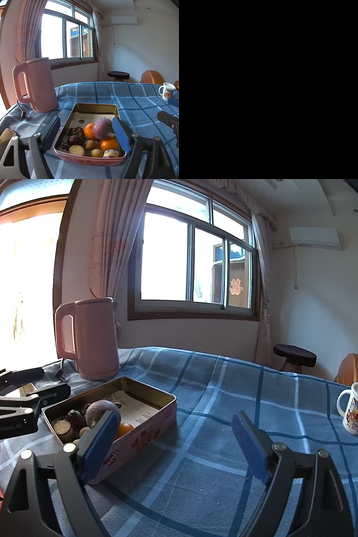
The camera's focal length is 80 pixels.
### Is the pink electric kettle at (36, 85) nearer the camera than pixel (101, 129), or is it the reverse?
Looks like pixel (101, 129).

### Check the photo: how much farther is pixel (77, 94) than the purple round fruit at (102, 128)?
Roughly 28.3 cm farther from the camera.

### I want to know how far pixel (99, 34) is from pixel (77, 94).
I'd say 231.7 cm.

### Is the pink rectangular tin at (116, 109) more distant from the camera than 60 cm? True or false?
False.

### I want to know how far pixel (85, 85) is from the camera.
48.0 cm.

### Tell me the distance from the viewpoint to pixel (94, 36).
Roughly 214.3 cm.

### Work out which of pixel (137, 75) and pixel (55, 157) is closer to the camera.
I'd say pixel (55, 157).

